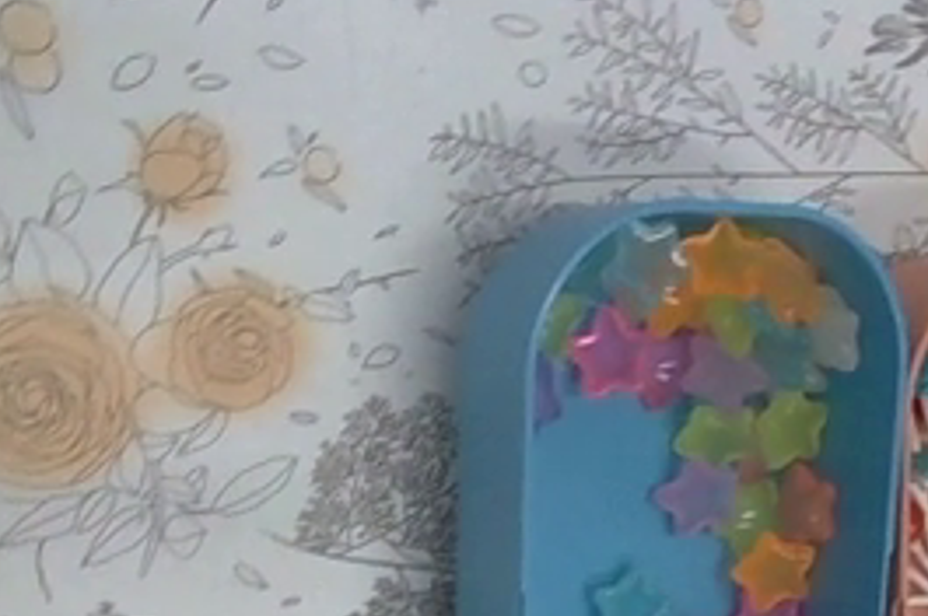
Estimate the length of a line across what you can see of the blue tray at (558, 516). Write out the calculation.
Real size: about 10.8 cm
Edges: (457, 602), (884, 612)
Apparent size = sqrt((884 - 457)^2 + (612 - 602)^2) = 427 px
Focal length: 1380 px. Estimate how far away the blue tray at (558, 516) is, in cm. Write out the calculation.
Depth = focal length * real size / apparent size = 1380 * 10.8 / 427 = 34.9 cm
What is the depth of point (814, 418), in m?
0.35
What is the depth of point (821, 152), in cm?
35.8
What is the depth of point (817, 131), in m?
0.36
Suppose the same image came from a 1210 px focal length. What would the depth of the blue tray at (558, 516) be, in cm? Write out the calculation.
Depth = focal length * real size / apparent size = 1210 * 10.8 / 427 = 30.6 cm
